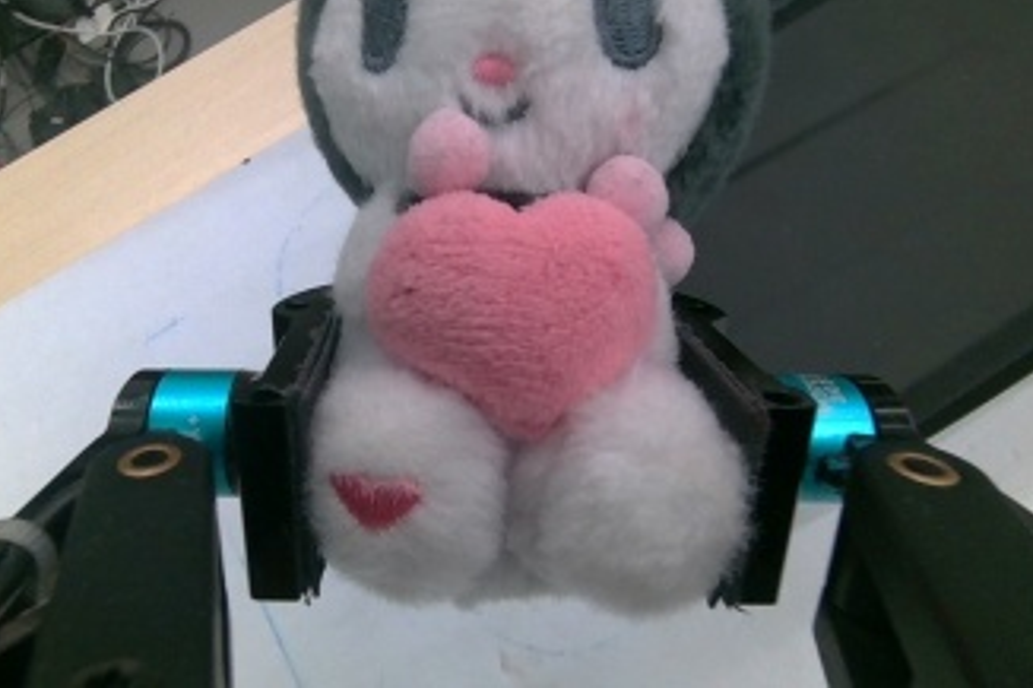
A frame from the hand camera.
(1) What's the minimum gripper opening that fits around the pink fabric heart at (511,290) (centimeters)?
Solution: 2.3
